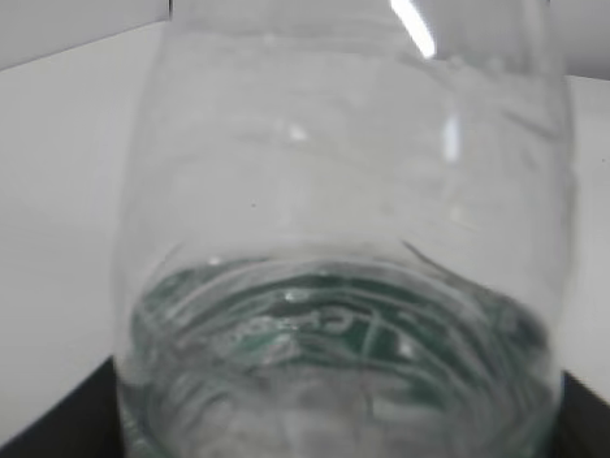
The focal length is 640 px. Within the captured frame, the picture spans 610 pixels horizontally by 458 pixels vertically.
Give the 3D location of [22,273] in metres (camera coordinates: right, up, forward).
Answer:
(-0.117, -0.018, 0.272)

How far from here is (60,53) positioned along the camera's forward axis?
557 millimetres

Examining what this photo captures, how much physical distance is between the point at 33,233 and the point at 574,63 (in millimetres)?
522

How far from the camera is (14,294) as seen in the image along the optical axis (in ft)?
0.85

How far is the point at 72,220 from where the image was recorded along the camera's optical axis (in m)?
0.32

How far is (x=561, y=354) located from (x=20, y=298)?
0.21 metres

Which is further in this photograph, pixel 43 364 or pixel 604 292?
pixel 604 292

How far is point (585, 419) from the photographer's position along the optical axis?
86mm

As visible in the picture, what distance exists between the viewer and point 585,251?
0.33m

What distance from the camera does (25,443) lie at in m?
0.08

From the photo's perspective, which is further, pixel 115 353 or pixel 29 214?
pixel 29 214

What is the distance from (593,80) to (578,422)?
1.904 ft

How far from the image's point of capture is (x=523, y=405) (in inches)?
3.78

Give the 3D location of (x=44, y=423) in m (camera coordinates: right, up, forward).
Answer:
(-0.034, -0.025, 0.087)

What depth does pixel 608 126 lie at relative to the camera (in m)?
0.48

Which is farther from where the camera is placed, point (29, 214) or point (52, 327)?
point (29, 214)

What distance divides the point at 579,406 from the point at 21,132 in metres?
0.39

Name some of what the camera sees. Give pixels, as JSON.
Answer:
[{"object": "bottle", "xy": [345, 211]}]
